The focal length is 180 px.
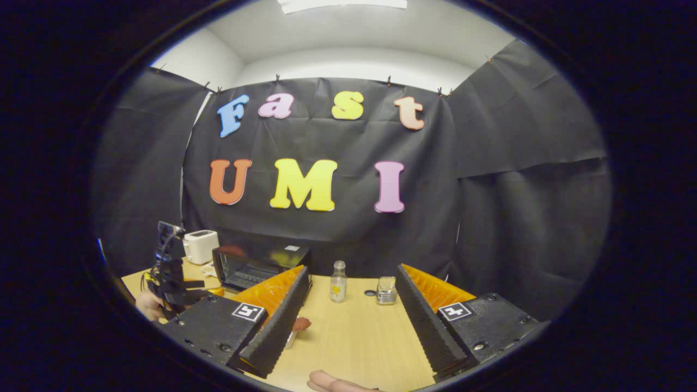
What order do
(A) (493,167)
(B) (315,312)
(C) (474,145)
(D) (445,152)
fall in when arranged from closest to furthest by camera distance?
(B) (315,312)
(A) (493,167)
(C) (474,145)
(D) (445,152)

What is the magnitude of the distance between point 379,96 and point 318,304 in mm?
1395

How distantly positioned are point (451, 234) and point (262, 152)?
49.10 inches

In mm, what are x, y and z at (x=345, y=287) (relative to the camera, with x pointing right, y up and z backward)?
(-14, -380, -589)

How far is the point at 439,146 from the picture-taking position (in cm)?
97.7

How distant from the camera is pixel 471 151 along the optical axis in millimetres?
799

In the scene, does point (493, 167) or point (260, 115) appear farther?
point (260, 115)

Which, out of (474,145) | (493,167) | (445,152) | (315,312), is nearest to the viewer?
(315,312)

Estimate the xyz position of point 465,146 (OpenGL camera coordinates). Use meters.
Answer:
(0.712, 0.368, -0.857)

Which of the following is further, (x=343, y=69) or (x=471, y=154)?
(x=343, y=69)

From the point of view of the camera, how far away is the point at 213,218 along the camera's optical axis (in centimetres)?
85.1

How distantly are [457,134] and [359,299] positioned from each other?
1.23 m

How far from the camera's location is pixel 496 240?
0.56 meters

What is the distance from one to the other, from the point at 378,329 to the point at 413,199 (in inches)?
30.37

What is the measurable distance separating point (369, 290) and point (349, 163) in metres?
0.75

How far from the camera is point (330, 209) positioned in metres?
0.93

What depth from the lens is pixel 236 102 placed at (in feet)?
2.91

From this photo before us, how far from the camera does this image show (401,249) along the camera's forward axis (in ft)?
3.04

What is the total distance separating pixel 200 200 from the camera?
84.0 cm

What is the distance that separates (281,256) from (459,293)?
2.034 ft

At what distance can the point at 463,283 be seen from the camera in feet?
2.26

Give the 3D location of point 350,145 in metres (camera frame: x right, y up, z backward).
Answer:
(0.007, 0.356, -0.975)
